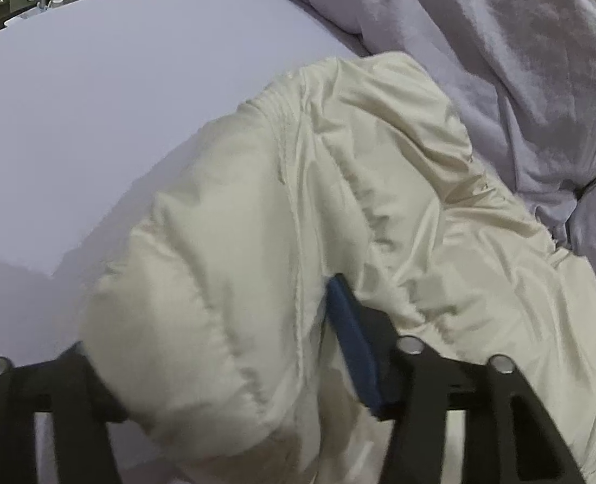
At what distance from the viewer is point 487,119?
1.122 ft

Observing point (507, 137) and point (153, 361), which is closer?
point (153, 361)

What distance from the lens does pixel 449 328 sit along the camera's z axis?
0.530ft

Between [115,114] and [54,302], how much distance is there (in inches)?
4.58

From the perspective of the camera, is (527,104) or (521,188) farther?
(521,188)

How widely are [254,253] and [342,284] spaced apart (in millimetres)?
40

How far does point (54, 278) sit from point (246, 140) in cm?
10.3

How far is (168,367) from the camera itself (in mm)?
69

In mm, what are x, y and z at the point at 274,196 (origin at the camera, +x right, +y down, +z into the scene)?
(-7, -14, 102)

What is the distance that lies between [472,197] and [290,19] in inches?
11.15

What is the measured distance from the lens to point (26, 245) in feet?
0.37

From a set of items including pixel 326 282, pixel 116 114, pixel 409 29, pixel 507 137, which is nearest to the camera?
pixel 326 282

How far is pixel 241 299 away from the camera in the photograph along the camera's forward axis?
82 millimetres

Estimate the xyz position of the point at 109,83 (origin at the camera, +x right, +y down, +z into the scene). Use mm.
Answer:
(-120, -101, 171)

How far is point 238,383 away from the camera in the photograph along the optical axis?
7.6cm

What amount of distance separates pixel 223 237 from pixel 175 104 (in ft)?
0.49

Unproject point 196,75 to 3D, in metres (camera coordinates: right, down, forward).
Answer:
(-0.072, -0.120, 0.210)

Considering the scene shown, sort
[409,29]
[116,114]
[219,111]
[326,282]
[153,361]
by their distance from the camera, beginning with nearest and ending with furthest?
[153,361], [326,282], [116,114], [219,111], [409,29]

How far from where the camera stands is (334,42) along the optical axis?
34.2cm

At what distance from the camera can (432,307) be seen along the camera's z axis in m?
0.16

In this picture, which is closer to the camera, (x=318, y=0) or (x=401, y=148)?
(x=401, y=148)

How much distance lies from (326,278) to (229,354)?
0.192ft

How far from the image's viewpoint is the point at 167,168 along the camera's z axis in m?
0.17
